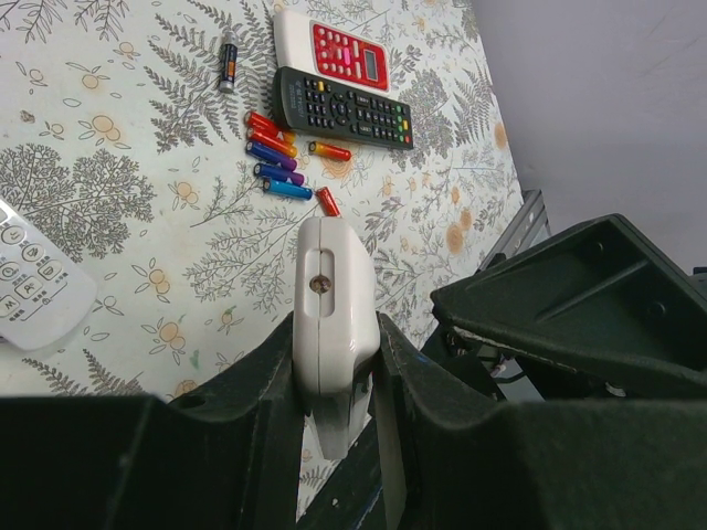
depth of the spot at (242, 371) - 9.2 centimetres
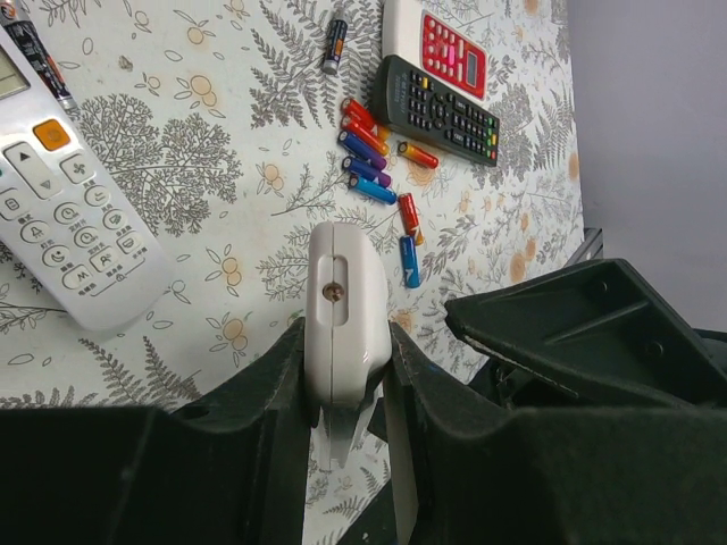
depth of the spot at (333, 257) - 10.9 centimetres
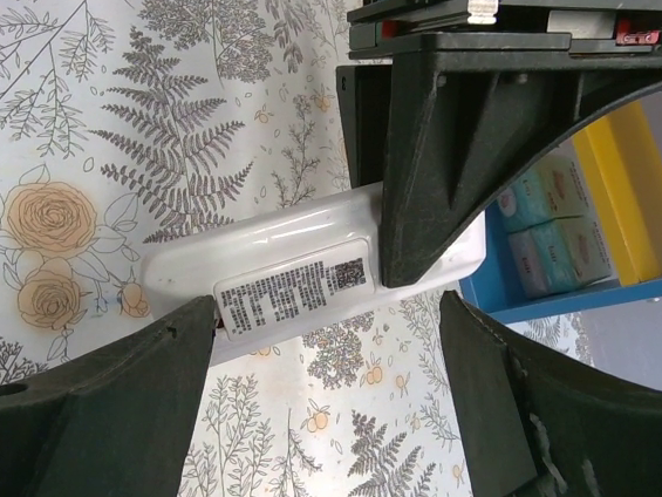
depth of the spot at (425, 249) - 16.4 centimetres
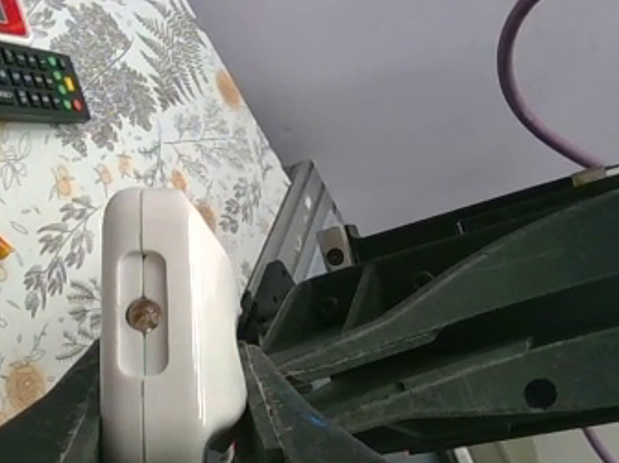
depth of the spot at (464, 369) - 18.9 centimetres
